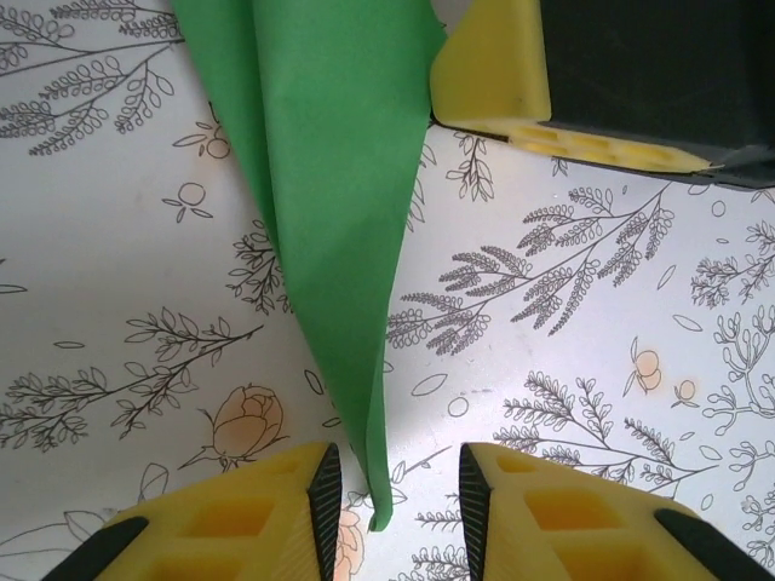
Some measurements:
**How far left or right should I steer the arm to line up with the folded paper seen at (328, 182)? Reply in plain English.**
Estimate: 0.017 m to the left.

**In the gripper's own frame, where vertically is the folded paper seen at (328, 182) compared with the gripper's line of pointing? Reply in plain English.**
A correction of 0.045 m up.

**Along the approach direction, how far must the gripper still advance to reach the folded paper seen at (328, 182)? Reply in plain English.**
Estimated 0.047 m.

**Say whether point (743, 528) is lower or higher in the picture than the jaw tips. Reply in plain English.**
In the picture, point (743, 528) appears lower than the jaw tips.

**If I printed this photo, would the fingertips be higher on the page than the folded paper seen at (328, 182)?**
No.

